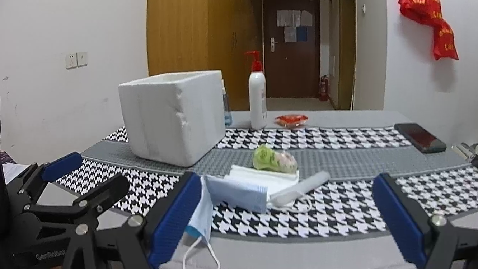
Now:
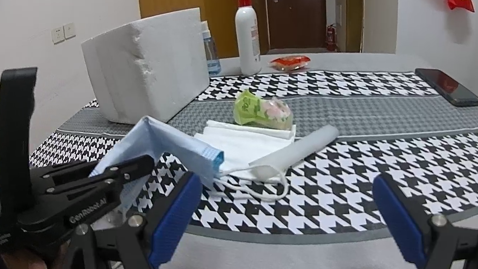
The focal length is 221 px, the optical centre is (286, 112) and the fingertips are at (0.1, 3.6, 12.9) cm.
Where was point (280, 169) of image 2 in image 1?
[290, 199]
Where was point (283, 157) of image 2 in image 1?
[292, 191]
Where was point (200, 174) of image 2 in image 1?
[237, 201]
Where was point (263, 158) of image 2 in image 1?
[278, 192]
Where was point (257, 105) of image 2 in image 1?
[272, 156]
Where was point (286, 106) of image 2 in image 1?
[292, 157]
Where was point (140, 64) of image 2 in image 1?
[180, 117]
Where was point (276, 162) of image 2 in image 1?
[288, 195]
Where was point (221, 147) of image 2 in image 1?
[246, 185]
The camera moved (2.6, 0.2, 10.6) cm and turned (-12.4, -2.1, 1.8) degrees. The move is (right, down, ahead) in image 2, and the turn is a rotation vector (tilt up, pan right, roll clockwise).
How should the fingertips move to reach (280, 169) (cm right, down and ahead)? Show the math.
Same point in image 1: (290, 199)
Lens distortion: too large to triangulate
Estimated depth ≈ 20.5 cm
Right of the camera = (x − centre x) × depth ÷ focal length = (280 − 286) × 20.5 ÷ 221 = -0.6 cm
Down from the camera = (y − centre y) × depth ÷ focal length = (169 − 112) × 20.5 ÷ 221 = 5.3 cm
Offset = (right, down, depth) − fingertips = (-0.6, 5.3, 20.5) − (0.1, 3.6, 12.9) = (-0.7, 1.7, 7.6) cm
Is that point where the fingertips would close? no
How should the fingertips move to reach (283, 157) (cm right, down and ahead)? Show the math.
Same point in image 1: (292, 191)
Lens distortion: too large to triangulate
Estimated depth ≈ 21.4 cm
Right of the camera = (x − centre x) × depth ÷ focal length = (283 − 286) × 21.4 ÷ 221 = -0.3 cm
Down from the camera = (y − centre y) × depth ÷ focal length = (157 − 112) × 21.4 ÷ 221 = 4.4 cm
Offset = (right, down, depth) − fingertips = (-0.3, 4.4, 21.4) − (0.1, 3.6, 12.9) = (-0.4, 0.8, 8.5) cm
Is that point where the fingertips would close? no
